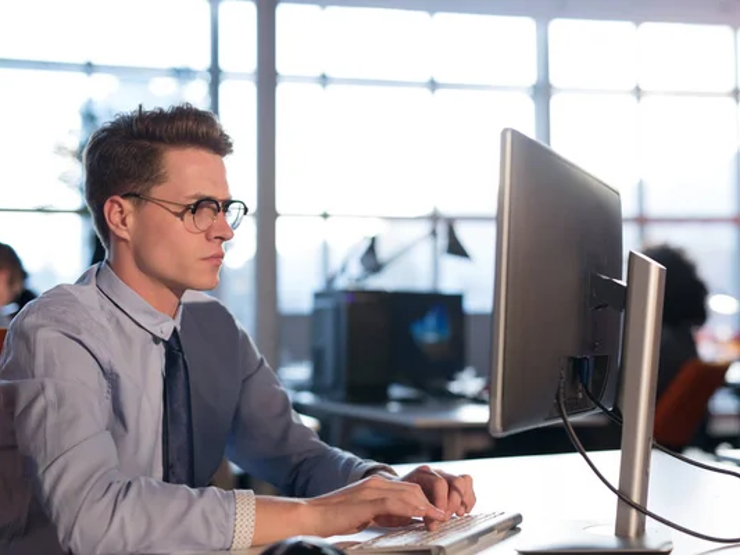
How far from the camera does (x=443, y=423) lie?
12.1 feet

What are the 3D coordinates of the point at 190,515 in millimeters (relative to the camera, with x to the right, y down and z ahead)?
(-223, 297, 1247)

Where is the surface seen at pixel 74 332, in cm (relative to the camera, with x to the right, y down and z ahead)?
(-42, 8, 143)

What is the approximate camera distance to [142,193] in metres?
1.62

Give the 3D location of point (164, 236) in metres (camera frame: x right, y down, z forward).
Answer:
(-0.33, -0.07, 1.60)

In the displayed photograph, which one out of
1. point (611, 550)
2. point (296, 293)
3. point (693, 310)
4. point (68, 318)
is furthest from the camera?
point (296, 293)

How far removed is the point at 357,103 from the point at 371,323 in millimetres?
4820

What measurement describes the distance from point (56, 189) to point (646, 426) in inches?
280

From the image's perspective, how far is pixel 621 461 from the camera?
128 cm

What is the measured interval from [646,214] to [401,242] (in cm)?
244

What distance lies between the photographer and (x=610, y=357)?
138 cm

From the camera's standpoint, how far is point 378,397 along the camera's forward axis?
4441mm

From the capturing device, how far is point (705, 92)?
31.9 ft

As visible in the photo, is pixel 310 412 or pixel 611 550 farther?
pixel 310 412

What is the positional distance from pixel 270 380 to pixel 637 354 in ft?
2.74

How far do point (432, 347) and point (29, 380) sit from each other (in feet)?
10.4

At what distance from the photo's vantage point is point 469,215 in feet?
29.9

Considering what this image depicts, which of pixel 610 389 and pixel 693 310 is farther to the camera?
pixel 693 310

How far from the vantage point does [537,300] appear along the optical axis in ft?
3.76

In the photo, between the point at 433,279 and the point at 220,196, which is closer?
the point at 220,196

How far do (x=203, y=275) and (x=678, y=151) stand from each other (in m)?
8.84

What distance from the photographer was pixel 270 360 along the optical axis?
7.31m

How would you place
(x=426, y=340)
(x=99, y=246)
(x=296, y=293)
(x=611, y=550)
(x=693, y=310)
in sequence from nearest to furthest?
(x=611, y=550), (x=99, y=246), (x=693, y=310), (x=426, y=340), (x=296, y=293)
